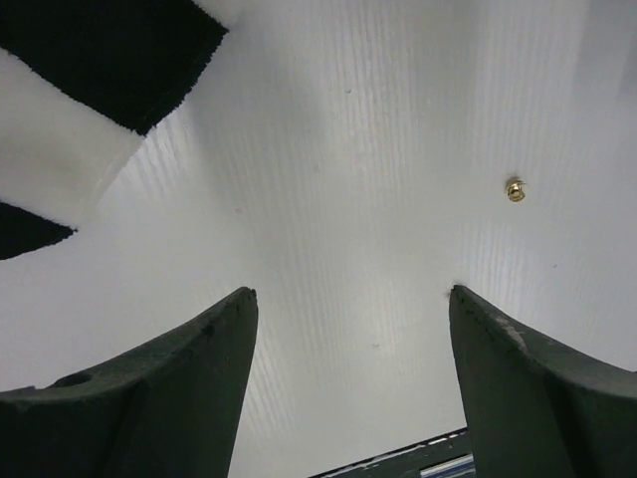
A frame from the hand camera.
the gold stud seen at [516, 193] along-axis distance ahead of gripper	3.9 inches
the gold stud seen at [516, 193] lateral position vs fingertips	right by 3.7 inches
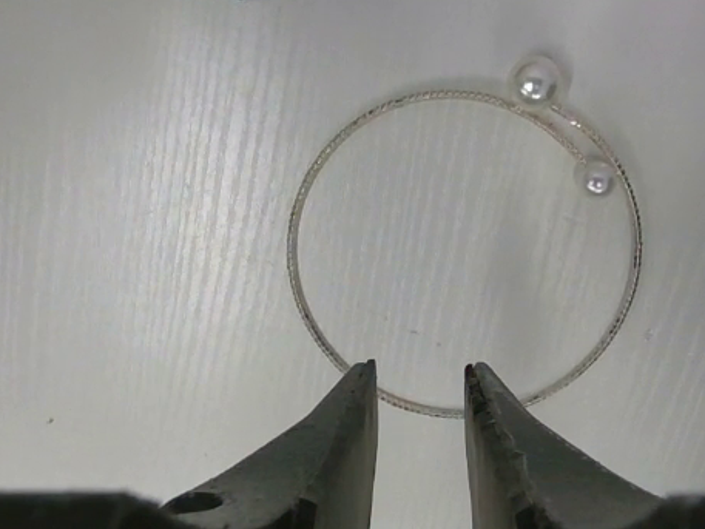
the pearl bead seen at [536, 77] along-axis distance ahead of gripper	3.4 inches
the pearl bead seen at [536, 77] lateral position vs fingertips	right by 1.3 inches
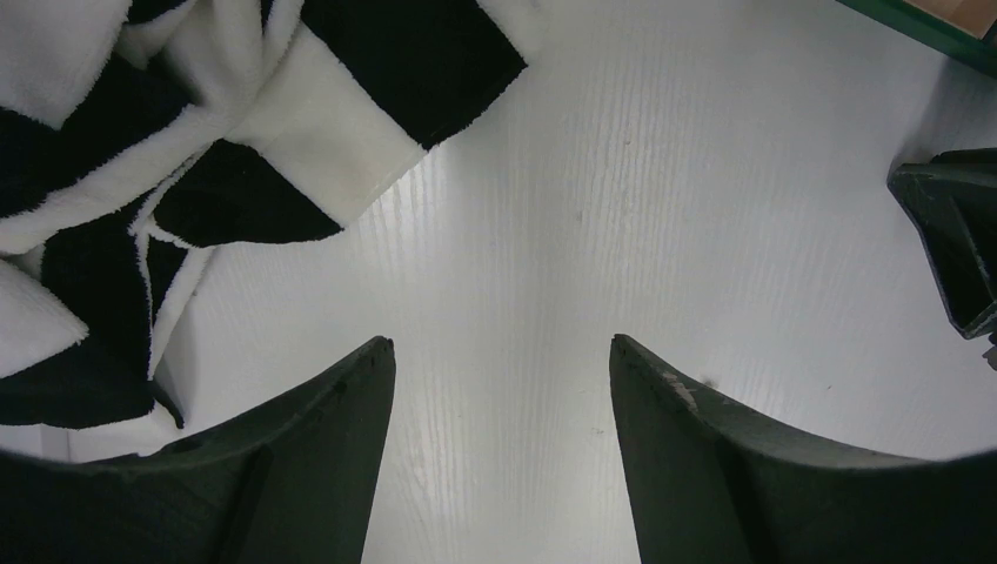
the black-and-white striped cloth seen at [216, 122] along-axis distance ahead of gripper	2.6 inches
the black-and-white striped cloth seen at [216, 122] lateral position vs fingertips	left by 3.7 inches
